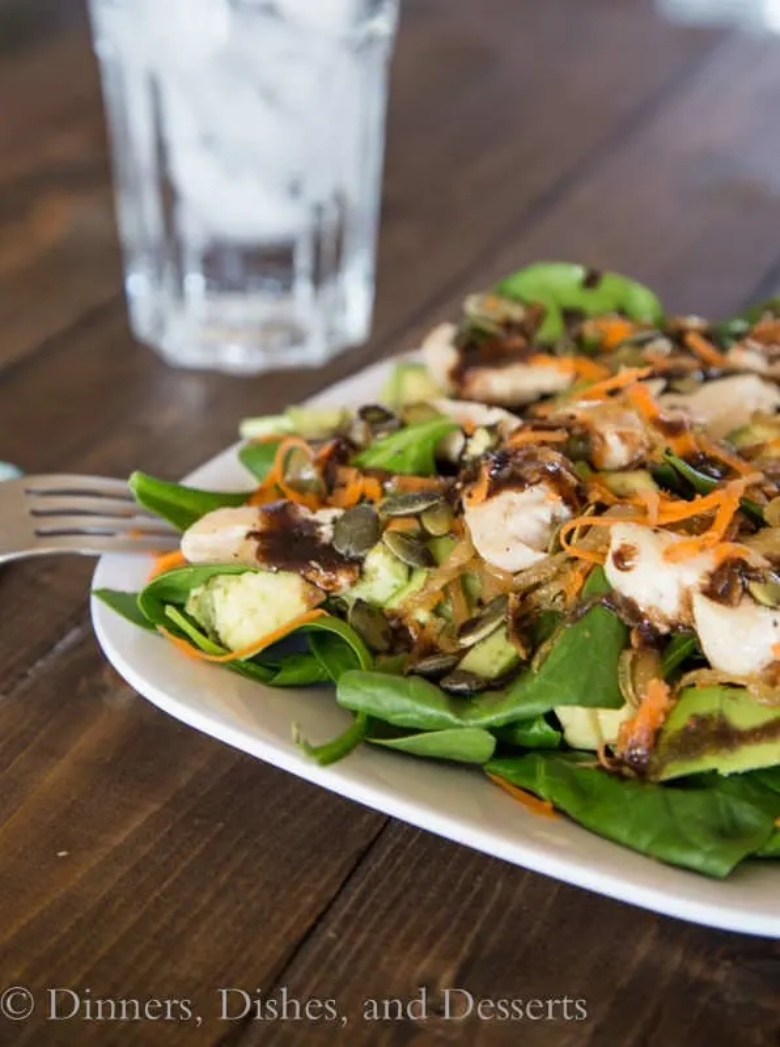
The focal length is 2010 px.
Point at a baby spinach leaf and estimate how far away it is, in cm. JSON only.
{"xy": [579, 295], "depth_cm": 51.6}
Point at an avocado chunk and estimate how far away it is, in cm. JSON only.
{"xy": [250, 605], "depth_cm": 39.3}
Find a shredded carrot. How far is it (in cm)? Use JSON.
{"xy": [244, 649], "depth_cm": 39.0}
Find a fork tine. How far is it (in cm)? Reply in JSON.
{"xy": [104, 543], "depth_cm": 42.5}
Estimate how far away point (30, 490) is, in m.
0.429
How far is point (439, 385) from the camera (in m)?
0.472
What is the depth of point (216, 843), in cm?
37.9
